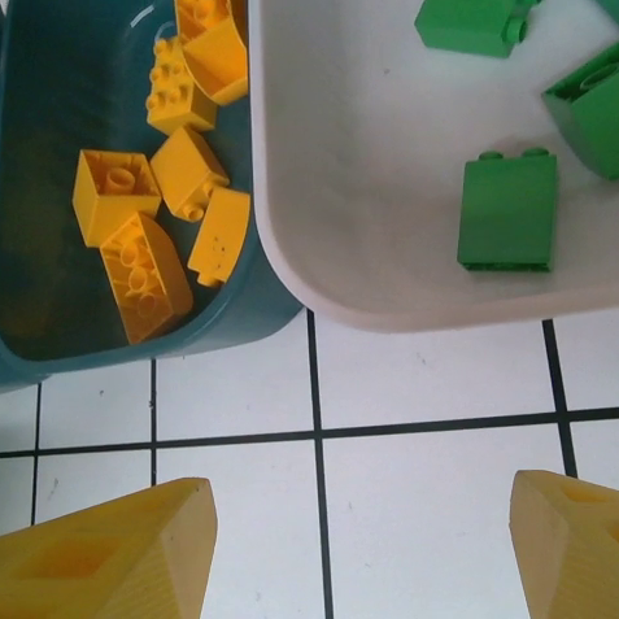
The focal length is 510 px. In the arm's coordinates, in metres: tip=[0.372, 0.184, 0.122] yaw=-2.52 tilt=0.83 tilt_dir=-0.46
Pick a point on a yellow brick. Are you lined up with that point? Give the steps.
Yellow brick: pixel (117, 187)
Where the gripper would land if lowered straight down: (497, 469)
Gap right in the picture ≈ -0.165 m
Gap up in the picture ≈ 0.135 m
Picture right, in the arm's axes = (cos(yaw), sin(yaw)) = (cos(-2.52), sin(-2.52)) = (-0.813, -0.582)
Picture up, in the arm's axes = (-sin(yaw), cos(yaw)) = (0.582, -0.813)
Move = gap right * picture right + gap up * picture up = -0.165 * (-0.813, -0.582) + 0.135 * (0.582, -0.813) = (0.213, -0.014) m
Goal = tip + move = (0.372, 0.184) + (0.213, -0.014) = (0.585, 0.170) m
Distance to move = sqrt(0.213^2 + (-0.014)^2) = 0.213 m
Lined up (within 0.02 m)? 0.213 >= 0.02, so no
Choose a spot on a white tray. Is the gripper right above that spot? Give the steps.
White tray: pixel (370, 120)
Where the gripper would land if lowered straight down: (497, 469)
Gap right in the picture ≈ -0.038 m
Gap up in the picture ≈ 0.148 m
Picture right, in the arm's axes = (cos(yaw), sin(yaw)) = (cos(-2.52), sin(-2.52)) = (-0.813, -0.582)
Picture up, in the arm's axes = (-sin(yaw), cos(yaw)) = (0.582, -0.813)
Move = gap right * picture right + gap up * picture up = -0.038 * (-0.813, -0.582) + 0.148 * (0.582, -0.813) = (0.117, -0.098) m
Goal = tip + move = (0.372, 0.184) + (0.117, -0.098) = (0.489, 0.086) m
Distance to move = sqrt(0.117^2 + (-0.098)^2) = 0.153 m
Lined up (within 0.02 m)? 0.153 >= 0.02, so no
